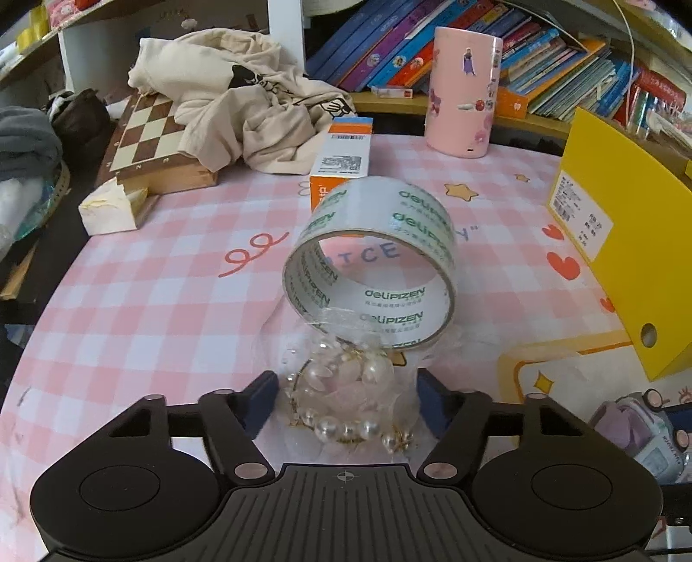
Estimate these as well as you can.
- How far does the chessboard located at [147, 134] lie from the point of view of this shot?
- 28.1cm
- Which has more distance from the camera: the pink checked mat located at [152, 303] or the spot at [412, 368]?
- The pink checked mat located at [152, 303]
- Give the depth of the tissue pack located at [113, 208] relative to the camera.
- 25.0cm
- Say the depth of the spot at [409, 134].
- 42.9cm
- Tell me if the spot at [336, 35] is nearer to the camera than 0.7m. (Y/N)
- Y
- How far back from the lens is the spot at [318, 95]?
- 32.9cm
